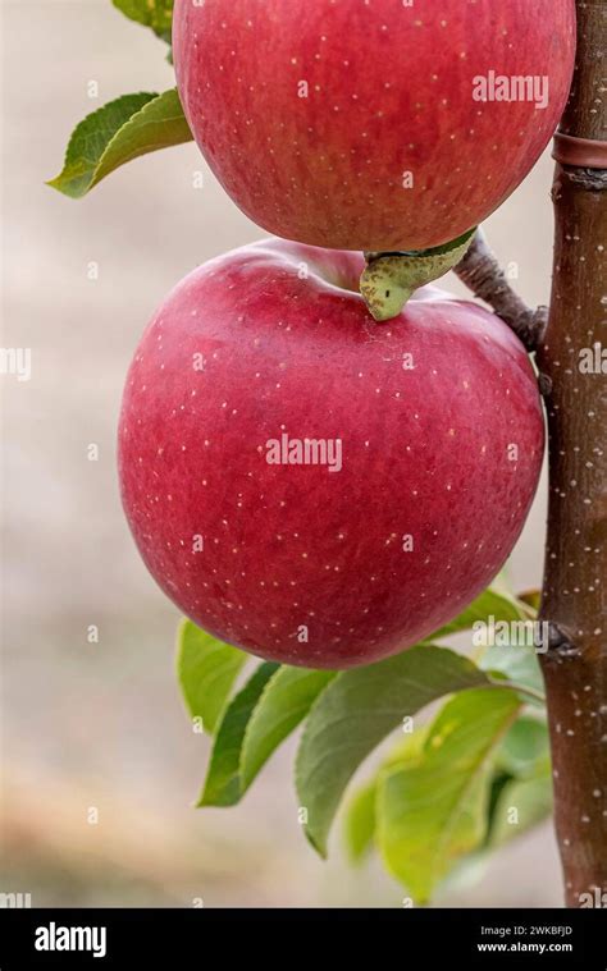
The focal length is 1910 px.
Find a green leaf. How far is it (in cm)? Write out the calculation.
Pixel: (443, 791)
Edges: (402, 880), (492, 688)
Size in the image = sqrt((492 - 402)^2 + (880 - 688)^2) = 212 px
True size: about 5.2 cm
Depth = focal length * true size / size in the image = 1910 * 5.2 / 212 = 46.8 cm
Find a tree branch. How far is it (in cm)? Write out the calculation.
Pixel: (500, 292)
Edges: (468, 251), (538, 343)
Size in the image = sqrt((538 - 468)^2 + (343 - 251)^2) = 116 px
True size: about 2.2 cm
Depth = focal length * true size / size in the image = 1910 * 2.2 / 116 = 36.2 cm
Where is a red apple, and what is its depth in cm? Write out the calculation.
Pixel: (373, 456)
Edges: (131, 371), (515, 540)
Size in the image = sqrt((515 - 131)^2 + (540 - 371)^2) = 420 px
True size: about 7.6 cm
Depth = focal length * true size / size in the image = 1910 * 7.6 / 420 = 34.6 cm
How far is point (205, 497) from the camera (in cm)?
34.3
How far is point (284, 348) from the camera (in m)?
0.337
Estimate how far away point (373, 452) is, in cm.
33.5
